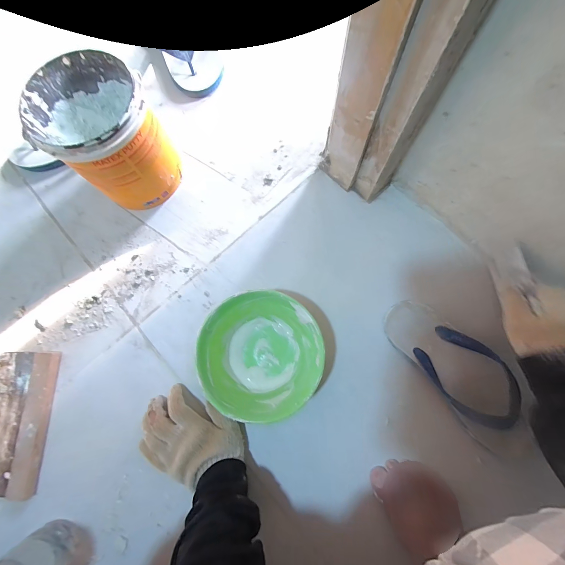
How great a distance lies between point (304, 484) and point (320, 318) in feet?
0.769

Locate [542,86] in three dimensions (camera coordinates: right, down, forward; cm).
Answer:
(22.7, -17.1, 24.6)

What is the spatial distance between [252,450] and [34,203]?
0.565 meters

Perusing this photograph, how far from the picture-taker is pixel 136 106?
35.8 centimetres

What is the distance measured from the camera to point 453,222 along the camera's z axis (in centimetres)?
44.8

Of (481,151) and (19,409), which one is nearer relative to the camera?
(481,151)

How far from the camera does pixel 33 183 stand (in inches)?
20.30

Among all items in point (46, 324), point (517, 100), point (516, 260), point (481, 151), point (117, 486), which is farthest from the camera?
point (46, 324)

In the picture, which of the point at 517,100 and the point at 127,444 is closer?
the point at 517,100

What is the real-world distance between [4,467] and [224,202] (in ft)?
1.711

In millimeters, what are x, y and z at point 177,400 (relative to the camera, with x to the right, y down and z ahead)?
(-149, 167, 399)

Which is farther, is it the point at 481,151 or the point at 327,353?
the point at 327,353

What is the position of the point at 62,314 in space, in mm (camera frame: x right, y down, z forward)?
(-361, 53, 462)

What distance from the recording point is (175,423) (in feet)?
1.275

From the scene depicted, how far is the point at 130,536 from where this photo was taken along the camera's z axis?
39.6 centimetres

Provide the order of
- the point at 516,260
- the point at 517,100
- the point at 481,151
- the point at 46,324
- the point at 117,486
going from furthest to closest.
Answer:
the point at 46,324
the point at 117,486
the point at 516,260
the point at 481,151
the point at 517,100

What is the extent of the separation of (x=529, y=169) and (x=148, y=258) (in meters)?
0.531

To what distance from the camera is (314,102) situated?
1.677 feet

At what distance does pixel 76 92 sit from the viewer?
1.352 ft

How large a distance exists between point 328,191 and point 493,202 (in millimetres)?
241

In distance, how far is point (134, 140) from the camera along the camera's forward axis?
0.375 meters

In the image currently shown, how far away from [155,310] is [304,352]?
0.253 meters

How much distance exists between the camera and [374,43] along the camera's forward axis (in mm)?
271
